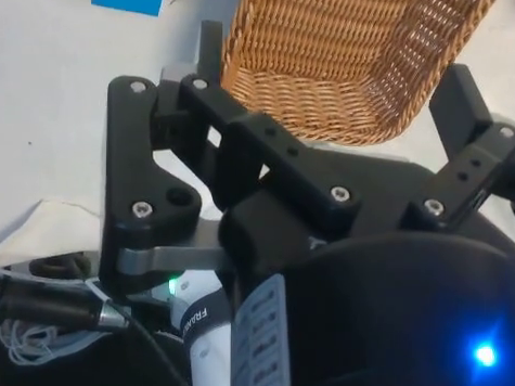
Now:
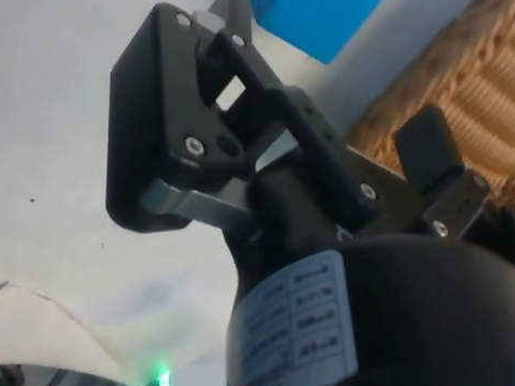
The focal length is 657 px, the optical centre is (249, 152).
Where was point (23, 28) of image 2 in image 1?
out of view
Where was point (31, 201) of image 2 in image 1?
[29, 143]
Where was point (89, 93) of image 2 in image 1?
[29, 66]
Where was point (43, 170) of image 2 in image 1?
[26, 122]
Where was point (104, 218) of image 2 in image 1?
[84, 145]
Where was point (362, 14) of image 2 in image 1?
out of view
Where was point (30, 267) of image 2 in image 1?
[52, 186]
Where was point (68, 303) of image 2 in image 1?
[90, 205]
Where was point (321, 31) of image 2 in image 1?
out of view
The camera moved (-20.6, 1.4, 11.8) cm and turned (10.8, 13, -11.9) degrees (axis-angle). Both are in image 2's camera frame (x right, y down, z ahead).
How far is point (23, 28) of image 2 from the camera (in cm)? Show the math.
Match in image 1: out of view, so can't triangulate
Depth by eye ≈ 36.8 cm
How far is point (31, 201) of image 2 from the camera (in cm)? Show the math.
Match in image 1: (29, 143)
Lens distortion: small
With the camera's turn undone = (29, 143) rotated by (-10.8, -13, 11.9) degrees = (-162, 206)
Shift in x = -162 − 31 = -193 px
Pixels from centre = -162 − 249 = -411 px
Depth = (focal length × move right − pixels from centre × move ahead) ÷ shift = (657 × (-20.6) − (-411) × 11.8) ÷ (-193) = (-13534.2 − (-4849.8)) ÷ (-193) = -8684.4 ÷ (-193) = 45.0 cm
